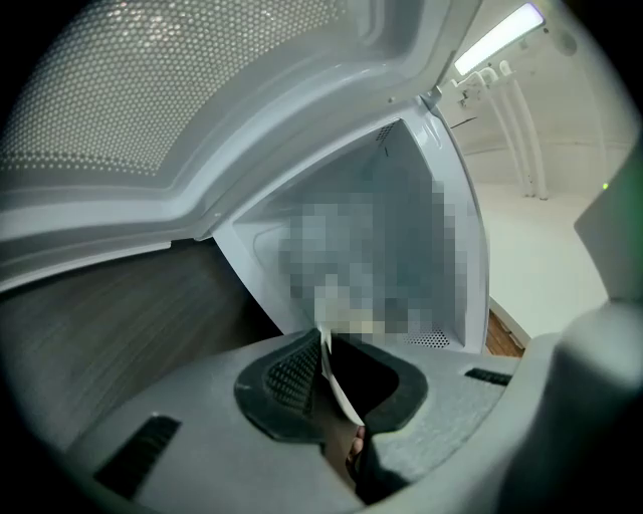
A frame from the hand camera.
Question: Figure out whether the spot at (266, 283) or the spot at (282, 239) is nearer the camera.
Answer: The spot at (266, 283)

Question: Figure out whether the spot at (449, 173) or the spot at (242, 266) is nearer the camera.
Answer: The spot at (449, 173)

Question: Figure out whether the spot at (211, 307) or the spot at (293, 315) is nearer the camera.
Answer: The spot at (211, 307)

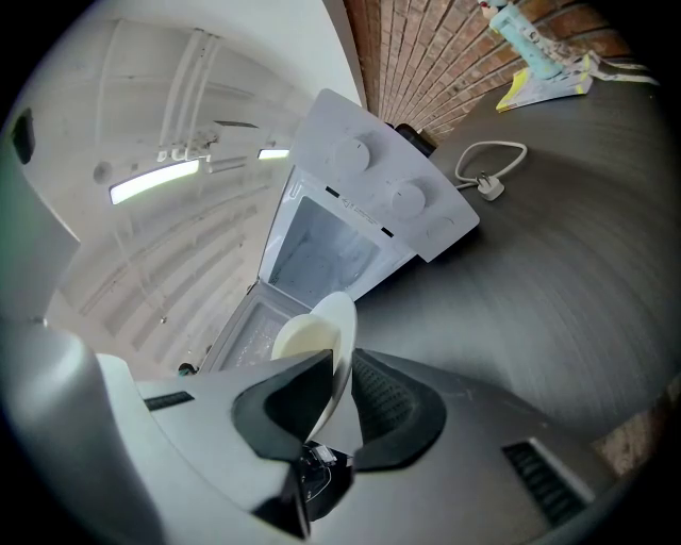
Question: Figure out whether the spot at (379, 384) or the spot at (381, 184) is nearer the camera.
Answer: The spot at (379, 384)

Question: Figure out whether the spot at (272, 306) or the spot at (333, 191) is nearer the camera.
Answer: The spot at (333, 191)

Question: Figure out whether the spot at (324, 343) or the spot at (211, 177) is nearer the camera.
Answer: The spot at (324, 343)

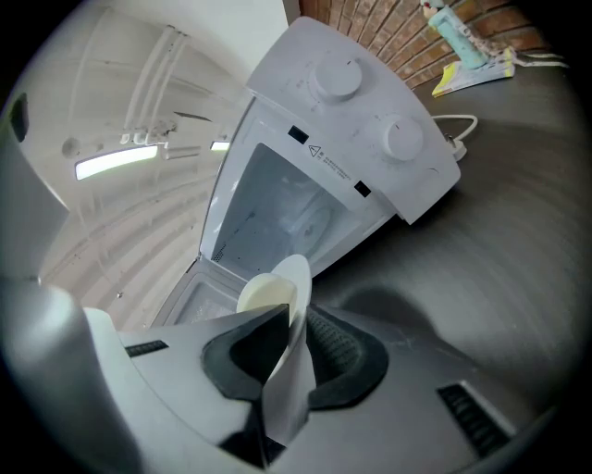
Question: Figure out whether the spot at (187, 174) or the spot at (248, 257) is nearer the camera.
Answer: The spot at (248, 257)

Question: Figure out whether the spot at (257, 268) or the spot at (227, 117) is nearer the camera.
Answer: The spot at (257, 268)

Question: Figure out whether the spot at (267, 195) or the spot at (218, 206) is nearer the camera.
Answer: The spot at (218, 206)

